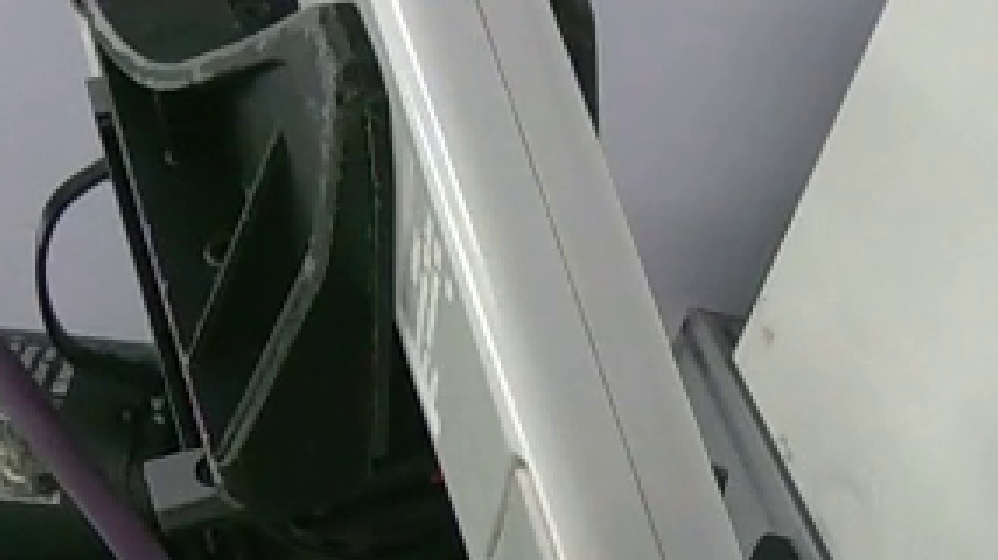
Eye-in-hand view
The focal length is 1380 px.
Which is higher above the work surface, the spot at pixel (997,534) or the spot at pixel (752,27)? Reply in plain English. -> The spot at pixel (752,27) is higher.
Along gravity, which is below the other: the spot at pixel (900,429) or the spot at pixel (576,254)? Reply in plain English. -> It's the spot at pixel (900,429).
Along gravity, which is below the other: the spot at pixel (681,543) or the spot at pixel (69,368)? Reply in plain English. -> The spot at pixel (681,543) is lower.
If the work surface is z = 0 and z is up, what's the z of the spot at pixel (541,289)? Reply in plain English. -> It's 22.3cm up.
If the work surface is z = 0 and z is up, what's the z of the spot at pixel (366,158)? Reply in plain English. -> Its height is 23.6cm.
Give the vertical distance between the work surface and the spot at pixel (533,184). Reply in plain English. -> Its height is 22.5cm.
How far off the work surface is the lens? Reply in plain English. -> It's 25.0cm up.
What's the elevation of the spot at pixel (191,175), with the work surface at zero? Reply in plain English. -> It's 25.5cm up.
